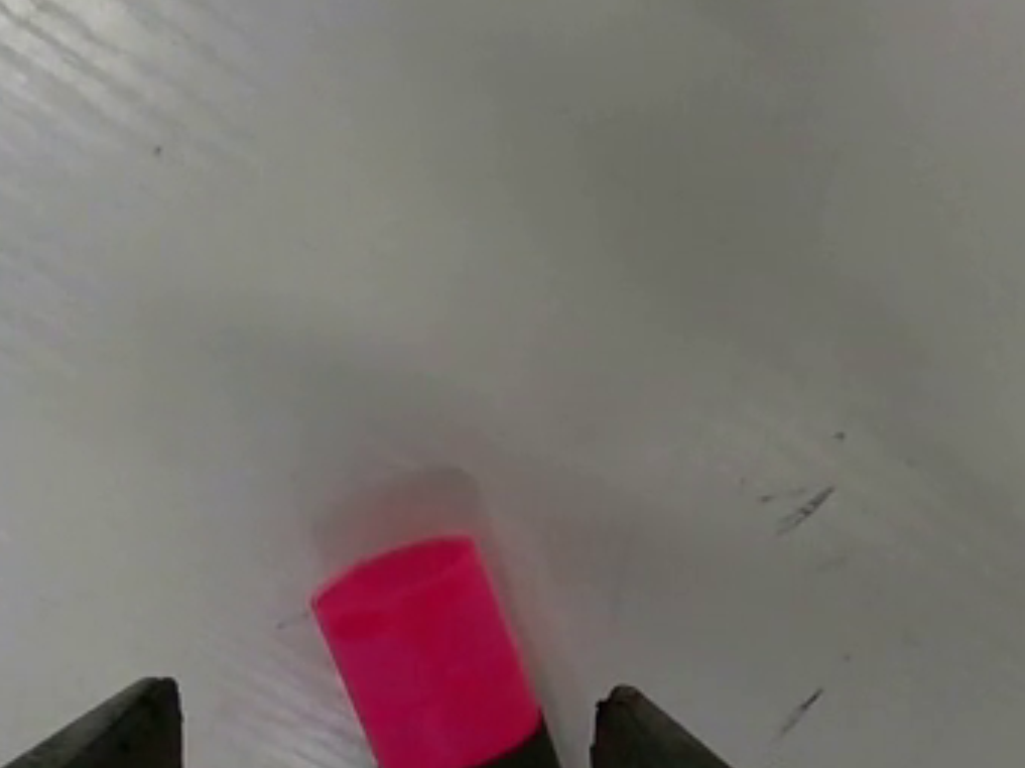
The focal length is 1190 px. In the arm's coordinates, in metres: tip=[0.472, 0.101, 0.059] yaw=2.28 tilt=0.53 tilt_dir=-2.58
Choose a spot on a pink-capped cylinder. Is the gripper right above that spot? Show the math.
Pink-capped cylinder: pixel (418, 639)
Going straight down, the gripper lands at: (375, 630)
Error right in the picture ≈ 0.006 m
Error up in the picture ≈ -0.001 m
Picture right, in the arm's axes = (cos(yaw), sin(yaw)) = (cos(2.28), sin(2.28)) = (-0.651, 0.759)
Picture up, in the arm's axes = (-sin(yaw), cos(yaw)) = (-0.759, -0.651)
Move = error right × picture right + error up × picture up = 0.006 × (-0.651, 0.759) + (-0.001) × (-0.759, -0.651) = (-0.003, 0.005) m
New position = tip + move = (0.472, 0.101) + (-0.003, 0.005) = (0.469, 0.106) m
Distance to move = √((-0.003)² + 0.005²) = 0.006 m
Lined up (within 0.02 m)? 0.006 < 0.02, so yes
